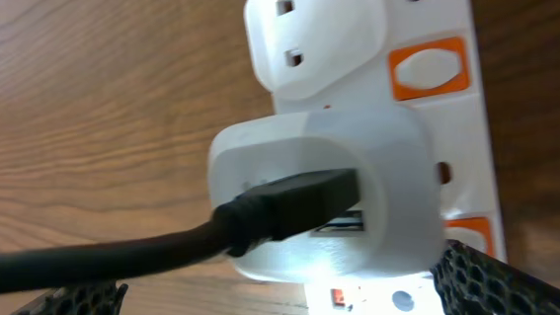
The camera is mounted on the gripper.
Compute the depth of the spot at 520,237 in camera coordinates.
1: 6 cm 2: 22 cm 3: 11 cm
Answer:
3
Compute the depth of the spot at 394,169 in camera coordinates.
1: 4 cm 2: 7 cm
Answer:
2
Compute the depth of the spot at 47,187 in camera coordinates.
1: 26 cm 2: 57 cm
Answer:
1
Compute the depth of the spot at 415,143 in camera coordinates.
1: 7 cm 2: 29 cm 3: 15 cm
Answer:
1
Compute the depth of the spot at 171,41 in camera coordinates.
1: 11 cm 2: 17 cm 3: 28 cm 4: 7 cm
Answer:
2
